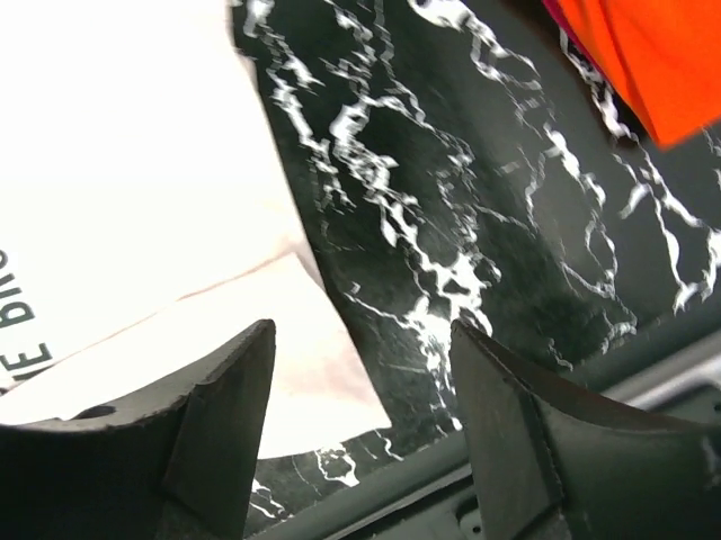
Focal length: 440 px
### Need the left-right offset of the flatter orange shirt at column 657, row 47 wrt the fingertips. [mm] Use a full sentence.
To line the gripper up with the flatter orange shirt at column 657, row 47, it needs to move 146 mm right.

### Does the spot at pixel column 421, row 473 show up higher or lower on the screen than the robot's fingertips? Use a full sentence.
The spot at pixel column 421, row 473 is lower in the 2D image.

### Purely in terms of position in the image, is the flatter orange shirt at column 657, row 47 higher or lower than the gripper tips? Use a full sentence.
The flatter orange shirt at column 657, row 47 is higher in the image.

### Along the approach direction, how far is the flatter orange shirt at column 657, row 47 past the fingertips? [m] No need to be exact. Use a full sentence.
The flatter orange shirt at column 657, row 47 lies ahead of the gripper tips, along the gripper axis, by 0.14 m.

